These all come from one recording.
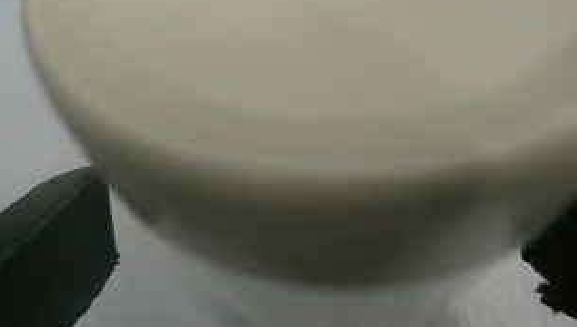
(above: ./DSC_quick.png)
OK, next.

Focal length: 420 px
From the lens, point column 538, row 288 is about 5.2 in away.
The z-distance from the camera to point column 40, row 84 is 7.7 in.
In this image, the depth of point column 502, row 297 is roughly 5.2 in.
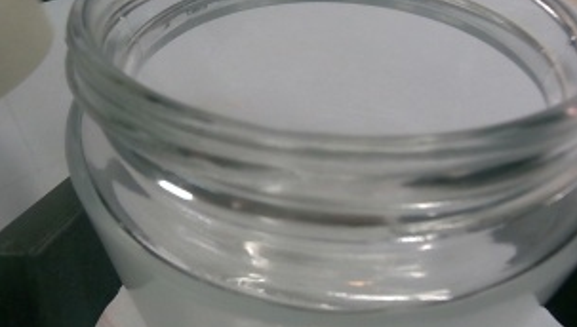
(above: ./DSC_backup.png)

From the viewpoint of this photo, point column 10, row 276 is 2.3 in away.
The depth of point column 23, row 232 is 2.4 in.
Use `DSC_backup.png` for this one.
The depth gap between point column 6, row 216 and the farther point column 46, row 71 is 4.1 in.
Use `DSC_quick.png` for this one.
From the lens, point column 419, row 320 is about 5.2 in away.
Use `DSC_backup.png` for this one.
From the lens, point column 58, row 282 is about 2.5 in away.
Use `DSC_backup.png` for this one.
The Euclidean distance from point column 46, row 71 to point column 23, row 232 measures 13.3 in.
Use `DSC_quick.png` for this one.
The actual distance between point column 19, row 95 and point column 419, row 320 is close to 8.0 in.
